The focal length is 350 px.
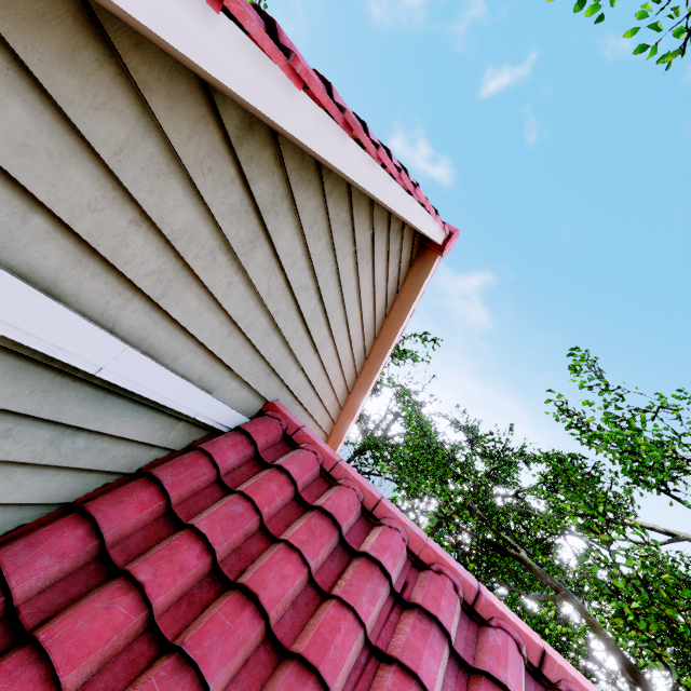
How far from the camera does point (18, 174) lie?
109 cm

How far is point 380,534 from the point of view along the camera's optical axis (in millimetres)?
2898

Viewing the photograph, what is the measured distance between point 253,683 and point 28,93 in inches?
107

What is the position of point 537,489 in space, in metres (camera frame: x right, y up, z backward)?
(5.16, -3.88, -9.30)

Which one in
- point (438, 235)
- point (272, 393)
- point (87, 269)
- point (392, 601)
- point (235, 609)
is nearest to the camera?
point (87, 269)

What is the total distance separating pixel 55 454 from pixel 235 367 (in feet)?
3.87

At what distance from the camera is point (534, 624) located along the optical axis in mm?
8188

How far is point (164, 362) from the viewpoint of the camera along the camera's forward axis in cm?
207

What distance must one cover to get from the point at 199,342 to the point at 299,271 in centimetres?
90

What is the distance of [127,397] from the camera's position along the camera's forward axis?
2.04 metres

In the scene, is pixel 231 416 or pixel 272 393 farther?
pixel 272 393

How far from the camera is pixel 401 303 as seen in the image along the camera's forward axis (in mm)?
4875

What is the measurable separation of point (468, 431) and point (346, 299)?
2592 cm

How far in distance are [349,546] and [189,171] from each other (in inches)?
109

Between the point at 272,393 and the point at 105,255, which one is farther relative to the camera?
the point at 272,393

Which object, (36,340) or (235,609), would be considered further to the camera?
(235,609)

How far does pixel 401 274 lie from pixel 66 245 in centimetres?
366

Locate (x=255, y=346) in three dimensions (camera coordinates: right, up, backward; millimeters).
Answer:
(-720, -4, -2758)

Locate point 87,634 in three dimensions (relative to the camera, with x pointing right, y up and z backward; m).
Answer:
(-1.25, -1.40, -1.68)

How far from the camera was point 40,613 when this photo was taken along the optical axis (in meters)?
1.73

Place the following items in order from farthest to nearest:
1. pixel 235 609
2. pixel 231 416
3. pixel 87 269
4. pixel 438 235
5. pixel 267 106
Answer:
pixel 438 235 > pixel 231 416 > pixel 235 609 > pixel 87 269 > pixel 267 106

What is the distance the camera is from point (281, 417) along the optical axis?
3.52 meters

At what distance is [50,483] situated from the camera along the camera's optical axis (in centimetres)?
196
